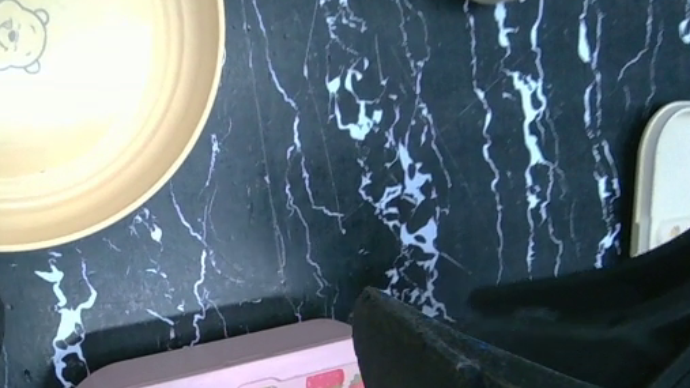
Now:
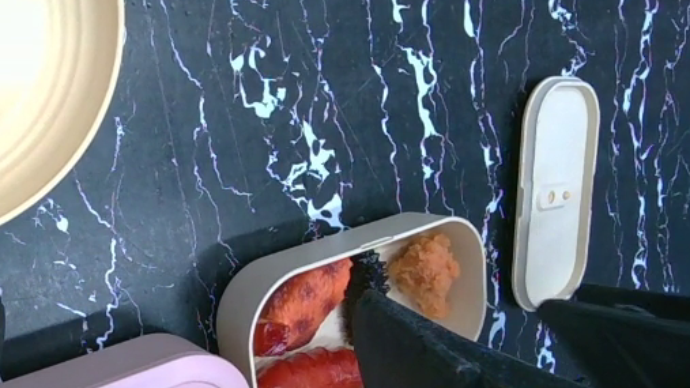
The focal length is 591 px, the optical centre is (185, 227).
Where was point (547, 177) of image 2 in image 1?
[669, 212]
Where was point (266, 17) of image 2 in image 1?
[364, 40]
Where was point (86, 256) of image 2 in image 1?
[177, 266]
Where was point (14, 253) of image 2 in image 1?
[110, 259]
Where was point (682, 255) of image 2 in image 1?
out of view
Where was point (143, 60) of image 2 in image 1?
[241, 81]
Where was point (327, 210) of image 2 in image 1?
[421, 235]
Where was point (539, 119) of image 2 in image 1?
[659, 148]
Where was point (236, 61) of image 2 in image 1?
[332, 83]
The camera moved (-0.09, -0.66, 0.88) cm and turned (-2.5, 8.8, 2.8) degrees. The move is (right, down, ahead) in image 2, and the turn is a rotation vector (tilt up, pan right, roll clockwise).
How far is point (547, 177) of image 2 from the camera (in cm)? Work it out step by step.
Same point in image 1: (669, 212)
Lens distortion: too large to triangulate
Depth ≈ 46.4 cm
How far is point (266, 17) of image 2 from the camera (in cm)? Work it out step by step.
Same point in image 1: (364, 40)
Lens distortion: small
Corrected for the turn = (364, 40) rotated by (2.5, -8.8, -2.8) degrees = (261, 12)
Parallax in x = 261 - 266 = -5 px, too small to triangulate
Depth ≈ 33.0 cm
